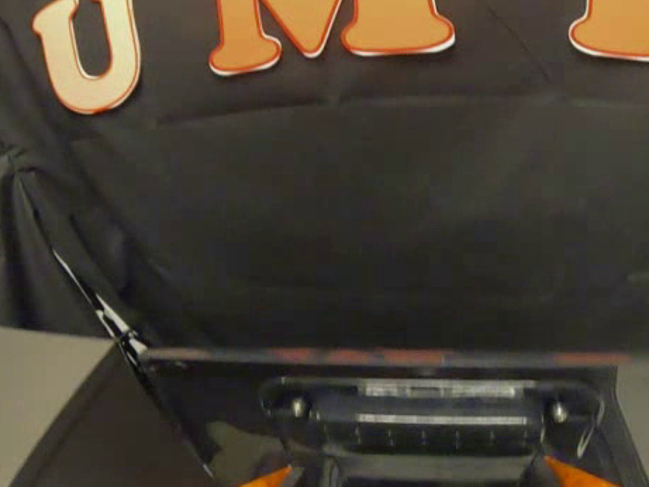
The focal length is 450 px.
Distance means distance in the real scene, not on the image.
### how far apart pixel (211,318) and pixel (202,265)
around 6.7 inches

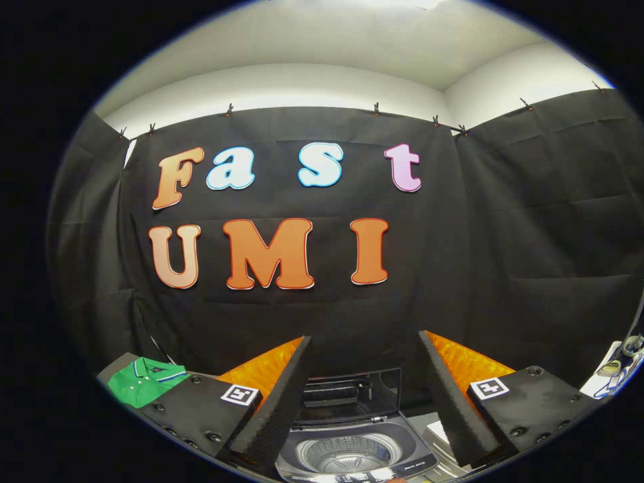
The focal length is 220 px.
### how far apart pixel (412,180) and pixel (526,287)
around 34.2 inches

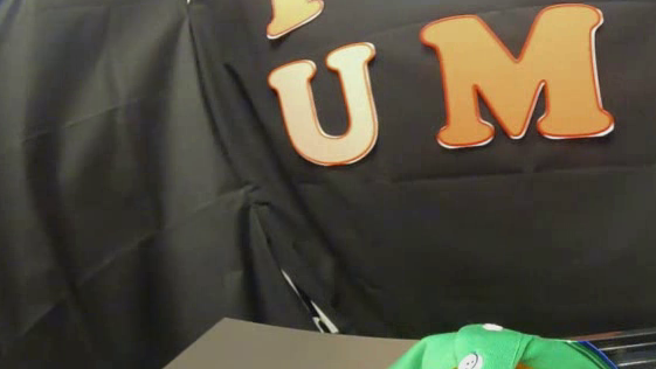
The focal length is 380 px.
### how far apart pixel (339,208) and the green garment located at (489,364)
around 34.8 inches

